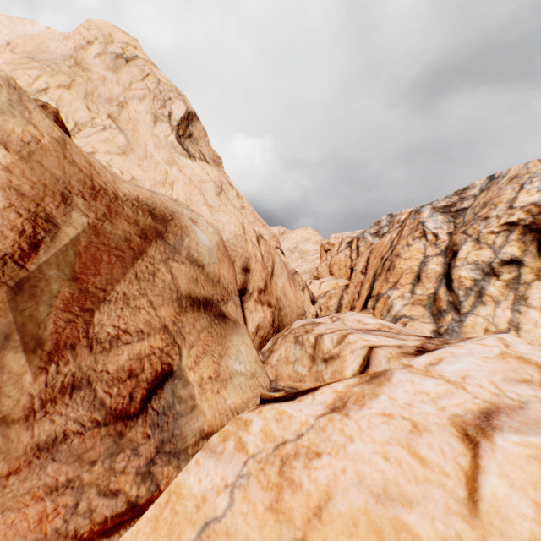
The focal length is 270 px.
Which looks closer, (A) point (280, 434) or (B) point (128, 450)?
(B) point (128, 450)

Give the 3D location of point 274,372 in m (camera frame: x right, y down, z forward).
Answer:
(0.10, 2.73, 7.25)

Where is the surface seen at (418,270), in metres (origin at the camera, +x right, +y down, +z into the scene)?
(8.89, 0.03, 16.20)

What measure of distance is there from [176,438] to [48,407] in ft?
6.29

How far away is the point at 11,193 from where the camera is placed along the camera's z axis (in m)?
3.21

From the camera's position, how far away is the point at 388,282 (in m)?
18.0

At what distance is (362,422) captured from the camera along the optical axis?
146 inches

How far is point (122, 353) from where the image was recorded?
4020mm

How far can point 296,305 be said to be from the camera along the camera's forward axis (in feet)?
37.2

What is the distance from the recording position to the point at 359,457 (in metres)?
3.34

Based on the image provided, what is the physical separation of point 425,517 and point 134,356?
13.4ft

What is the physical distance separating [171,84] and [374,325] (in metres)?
13.3

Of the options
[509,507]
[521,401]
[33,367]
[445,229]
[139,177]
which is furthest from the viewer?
[445,229]

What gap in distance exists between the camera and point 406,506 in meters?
2.82

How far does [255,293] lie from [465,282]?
11.1 m

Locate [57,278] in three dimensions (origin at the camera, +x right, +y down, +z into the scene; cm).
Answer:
(-271, 10, 343)

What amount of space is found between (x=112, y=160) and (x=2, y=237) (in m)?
6.89

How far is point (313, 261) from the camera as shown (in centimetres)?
4516

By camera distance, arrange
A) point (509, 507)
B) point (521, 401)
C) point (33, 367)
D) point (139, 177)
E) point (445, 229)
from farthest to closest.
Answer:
1. point (445, 229)
2. point (139, 177)
3. point (521, 401)
4. point (33, 367)
5. point (509, 507)

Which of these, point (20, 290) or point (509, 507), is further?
point (20, 290)

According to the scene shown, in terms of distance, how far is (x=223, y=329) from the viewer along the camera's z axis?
6469mm

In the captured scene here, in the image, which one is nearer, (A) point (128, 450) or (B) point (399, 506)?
(B) point (399, 506)

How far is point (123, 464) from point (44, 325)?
7.05 feet
